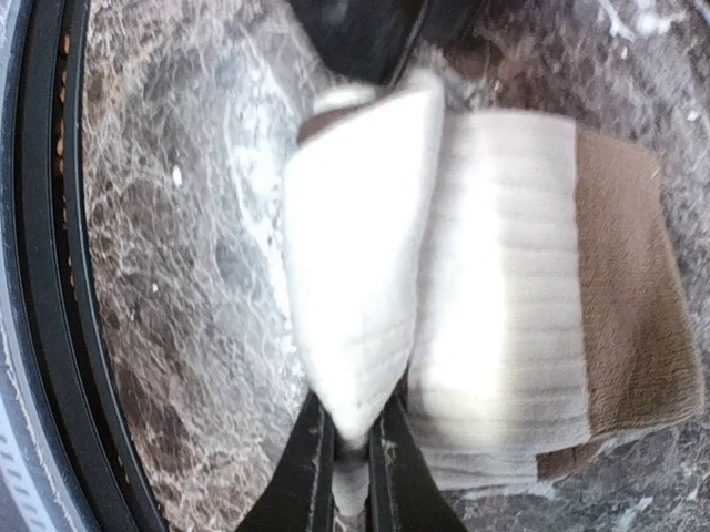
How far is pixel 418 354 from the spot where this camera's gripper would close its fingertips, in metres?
0.02

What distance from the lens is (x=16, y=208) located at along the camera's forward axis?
11.7 centimetres

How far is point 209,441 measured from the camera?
0.11 metres

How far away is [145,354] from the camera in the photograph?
108mm

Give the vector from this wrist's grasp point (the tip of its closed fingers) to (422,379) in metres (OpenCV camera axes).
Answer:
(0.017, -0.004, 0.004)

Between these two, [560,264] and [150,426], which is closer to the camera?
[560,264]

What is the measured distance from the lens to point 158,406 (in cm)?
10.9

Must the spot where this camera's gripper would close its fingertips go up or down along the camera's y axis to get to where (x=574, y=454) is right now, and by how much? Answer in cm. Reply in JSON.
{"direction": "down", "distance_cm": 2.2}

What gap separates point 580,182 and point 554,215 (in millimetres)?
12

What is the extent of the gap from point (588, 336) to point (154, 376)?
0.12 metres

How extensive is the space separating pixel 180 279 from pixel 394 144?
72 mm

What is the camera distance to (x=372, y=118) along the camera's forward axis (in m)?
0.07

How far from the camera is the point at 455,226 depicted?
0.08m

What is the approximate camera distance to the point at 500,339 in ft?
0.27

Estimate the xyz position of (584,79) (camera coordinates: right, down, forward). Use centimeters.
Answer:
(6.5, -5.1, 8.1)

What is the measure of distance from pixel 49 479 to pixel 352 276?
0.17 meters

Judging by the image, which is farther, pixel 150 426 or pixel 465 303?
pixel 150 426

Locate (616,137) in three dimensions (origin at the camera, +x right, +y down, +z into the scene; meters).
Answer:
(0.073, -0.035, 0.080)

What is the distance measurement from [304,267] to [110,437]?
112 mm

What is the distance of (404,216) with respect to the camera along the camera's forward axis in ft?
0.24

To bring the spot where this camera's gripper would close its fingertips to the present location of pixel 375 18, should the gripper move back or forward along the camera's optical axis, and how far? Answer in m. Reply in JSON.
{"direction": "back", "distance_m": 0.026}

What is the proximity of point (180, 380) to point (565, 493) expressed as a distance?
0.12 m

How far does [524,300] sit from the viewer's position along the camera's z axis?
0.08 metres

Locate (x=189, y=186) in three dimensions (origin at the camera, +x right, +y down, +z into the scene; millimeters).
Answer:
(-44, -23, 101)

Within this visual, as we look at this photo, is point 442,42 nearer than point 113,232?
Yes
